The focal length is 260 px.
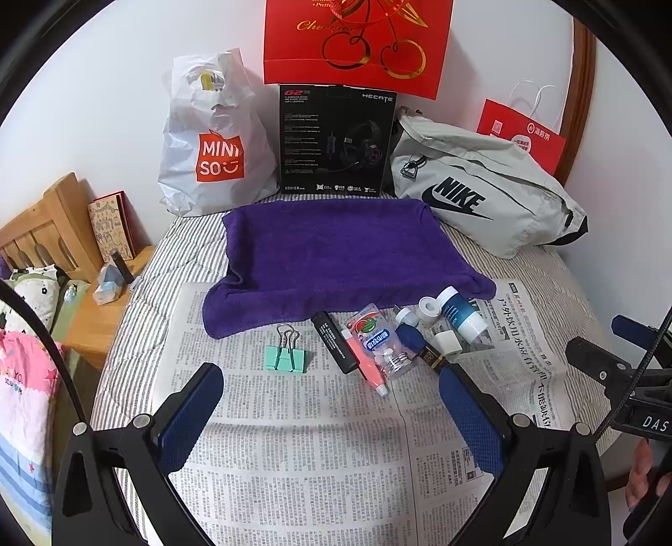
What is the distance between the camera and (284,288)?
1.094ft

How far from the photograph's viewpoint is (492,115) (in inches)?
15.34

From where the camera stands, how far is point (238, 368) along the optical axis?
0.26 metres

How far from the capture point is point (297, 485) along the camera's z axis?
0.18 metres

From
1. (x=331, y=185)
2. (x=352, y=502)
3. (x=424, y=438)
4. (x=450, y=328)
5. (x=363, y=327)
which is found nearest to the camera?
(x=352, y=502)

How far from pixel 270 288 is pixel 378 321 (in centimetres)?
14.9

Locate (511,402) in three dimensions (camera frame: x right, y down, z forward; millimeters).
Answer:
(213, 132, 229)

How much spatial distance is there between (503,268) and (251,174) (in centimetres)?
48.9

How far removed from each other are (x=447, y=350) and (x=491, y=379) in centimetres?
7.5

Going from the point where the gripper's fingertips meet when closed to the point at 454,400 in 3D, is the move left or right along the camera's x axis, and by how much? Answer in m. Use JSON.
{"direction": "right", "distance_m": 0.051}

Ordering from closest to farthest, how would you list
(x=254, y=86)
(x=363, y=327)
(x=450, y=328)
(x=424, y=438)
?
(x=424, y=438), (x=363, y=327), (x=450, y=328), (x=254, y=86)

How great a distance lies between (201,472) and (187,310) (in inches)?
8.06

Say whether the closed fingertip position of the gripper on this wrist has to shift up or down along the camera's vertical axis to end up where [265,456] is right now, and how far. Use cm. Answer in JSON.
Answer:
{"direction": "down", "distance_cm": 11.3}

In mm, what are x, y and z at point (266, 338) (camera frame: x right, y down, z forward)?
(-75, 54, 289)

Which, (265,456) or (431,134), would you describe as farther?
(431,134)

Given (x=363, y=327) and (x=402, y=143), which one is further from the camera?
(x=402, y=143)

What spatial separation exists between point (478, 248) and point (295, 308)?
36.6 centimetres

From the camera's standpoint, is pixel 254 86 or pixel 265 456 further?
pixel 254 86

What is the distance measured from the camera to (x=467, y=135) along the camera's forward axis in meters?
0.36

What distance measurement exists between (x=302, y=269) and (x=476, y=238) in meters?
0.33

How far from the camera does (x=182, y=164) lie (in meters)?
0.36

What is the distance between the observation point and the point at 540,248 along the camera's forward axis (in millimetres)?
465

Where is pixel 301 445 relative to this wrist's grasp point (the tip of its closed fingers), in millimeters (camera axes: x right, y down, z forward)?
(-26, 102, 68)

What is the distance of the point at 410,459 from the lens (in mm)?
196

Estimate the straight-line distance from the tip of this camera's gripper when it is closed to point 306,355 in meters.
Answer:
0.15

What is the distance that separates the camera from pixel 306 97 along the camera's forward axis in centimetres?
35.2

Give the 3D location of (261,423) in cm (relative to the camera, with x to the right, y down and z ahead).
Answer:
(-6.8, 12.7, 21.8)
